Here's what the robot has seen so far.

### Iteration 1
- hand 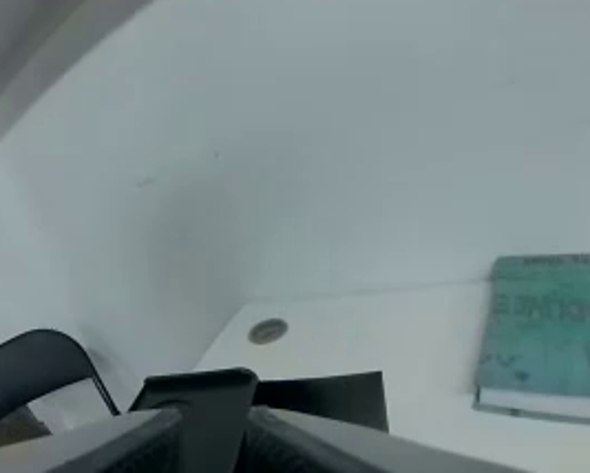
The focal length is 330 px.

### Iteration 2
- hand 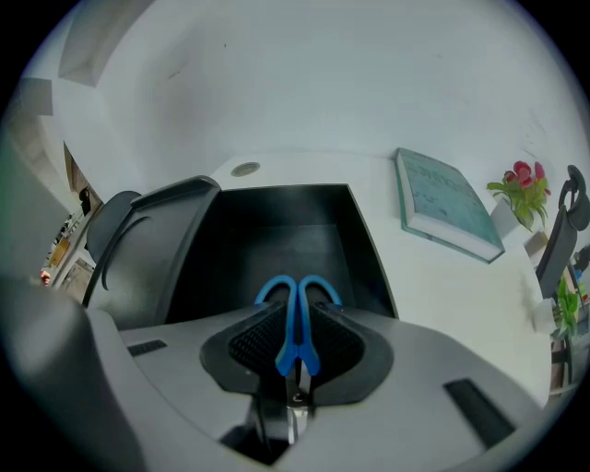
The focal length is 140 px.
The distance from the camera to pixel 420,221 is 0.133 m.
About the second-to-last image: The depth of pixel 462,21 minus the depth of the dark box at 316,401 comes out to 0.062 m.
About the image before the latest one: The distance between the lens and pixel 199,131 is 0.522 m.
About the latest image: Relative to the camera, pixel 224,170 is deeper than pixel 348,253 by 0.174 m.
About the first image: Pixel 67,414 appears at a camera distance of 0.957 m.
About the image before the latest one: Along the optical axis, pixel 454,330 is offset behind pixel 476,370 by 0.068 m.
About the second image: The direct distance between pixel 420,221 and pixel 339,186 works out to 0.113 m.
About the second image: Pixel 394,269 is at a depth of 0.126 m.
